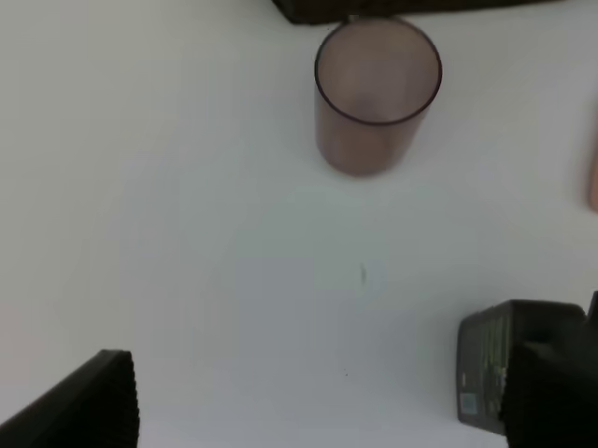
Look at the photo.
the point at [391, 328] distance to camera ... 35.1cm.
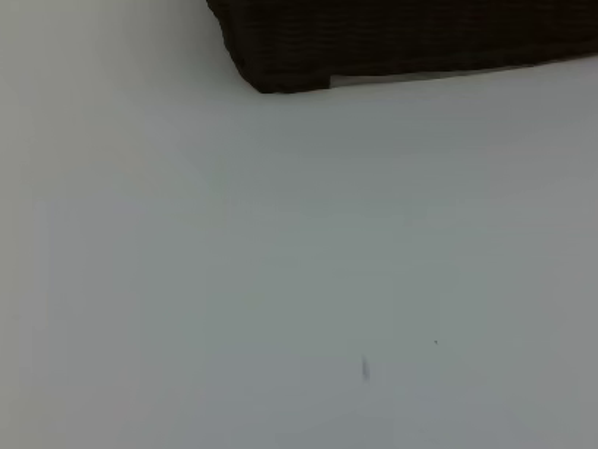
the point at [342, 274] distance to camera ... 43.3cm.
